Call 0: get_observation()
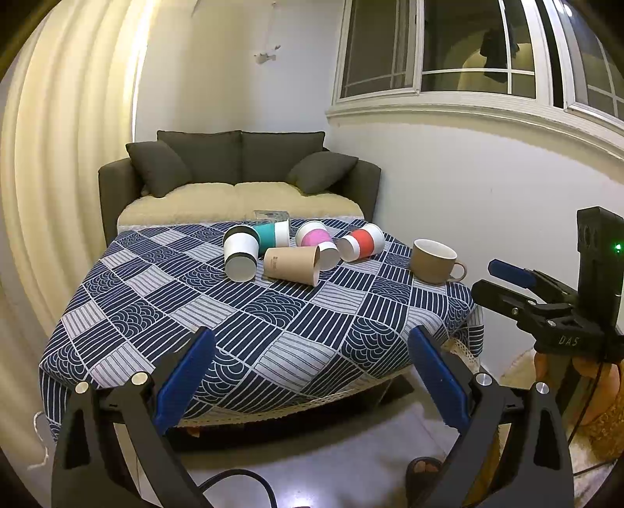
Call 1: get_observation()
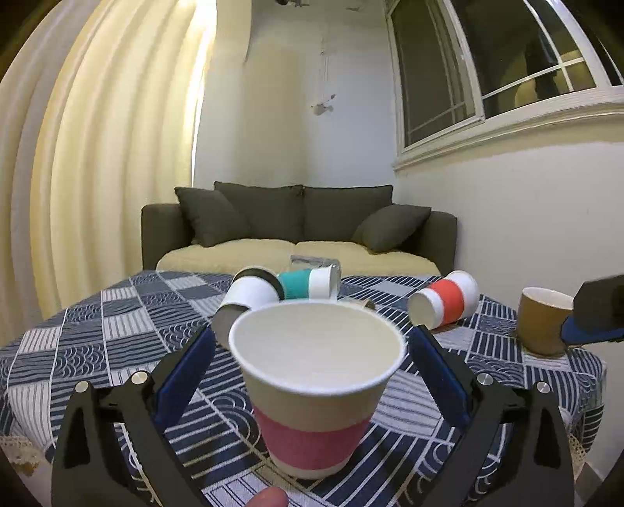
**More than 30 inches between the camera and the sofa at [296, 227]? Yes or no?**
yes

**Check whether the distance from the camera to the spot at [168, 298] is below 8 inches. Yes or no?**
no

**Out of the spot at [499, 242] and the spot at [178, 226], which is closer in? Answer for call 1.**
the spot at [499, 242]

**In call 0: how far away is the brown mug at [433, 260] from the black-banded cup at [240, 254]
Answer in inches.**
14.0 inches

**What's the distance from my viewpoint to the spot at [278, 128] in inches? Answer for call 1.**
55.2 inches

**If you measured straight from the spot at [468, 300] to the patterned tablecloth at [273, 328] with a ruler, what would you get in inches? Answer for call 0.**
15.3 inches

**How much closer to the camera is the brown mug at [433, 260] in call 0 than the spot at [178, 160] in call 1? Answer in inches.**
35.5 inches

